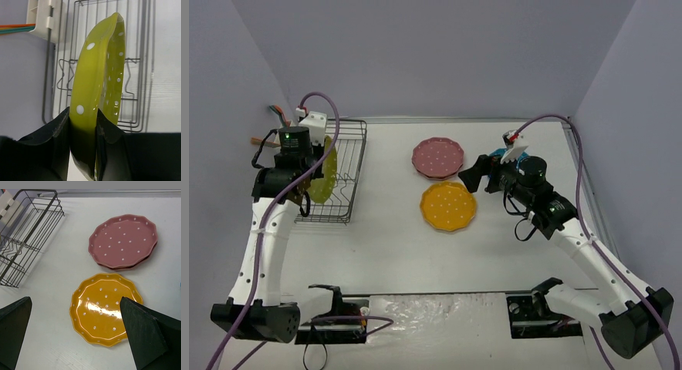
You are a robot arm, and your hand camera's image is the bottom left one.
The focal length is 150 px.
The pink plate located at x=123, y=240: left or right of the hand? right
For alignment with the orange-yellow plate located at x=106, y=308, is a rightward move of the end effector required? Yes
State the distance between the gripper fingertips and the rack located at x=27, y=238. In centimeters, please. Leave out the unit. 41.6
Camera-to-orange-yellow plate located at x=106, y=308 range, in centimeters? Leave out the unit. 39.8
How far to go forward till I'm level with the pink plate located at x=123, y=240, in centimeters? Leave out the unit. 29.9
